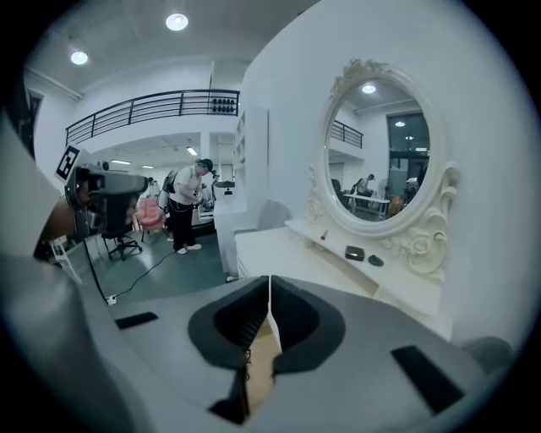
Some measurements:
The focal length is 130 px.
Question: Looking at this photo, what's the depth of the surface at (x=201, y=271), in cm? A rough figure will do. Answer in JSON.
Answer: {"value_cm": 146}

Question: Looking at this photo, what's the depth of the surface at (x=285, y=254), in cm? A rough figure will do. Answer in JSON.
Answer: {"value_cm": 59}

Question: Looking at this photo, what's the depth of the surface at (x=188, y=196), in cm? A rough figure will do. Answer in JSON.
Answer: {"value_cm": 157}

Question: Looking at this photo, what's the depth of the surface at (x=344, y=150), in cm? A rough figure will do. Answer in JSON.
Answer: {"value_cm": 49}

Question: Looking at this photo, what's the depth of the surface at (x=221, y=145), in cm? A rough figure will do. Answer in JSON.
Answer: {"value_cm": 414}

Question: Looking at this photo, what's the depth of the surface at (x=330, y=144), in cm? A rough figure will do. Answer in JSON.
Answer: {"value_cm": 55}

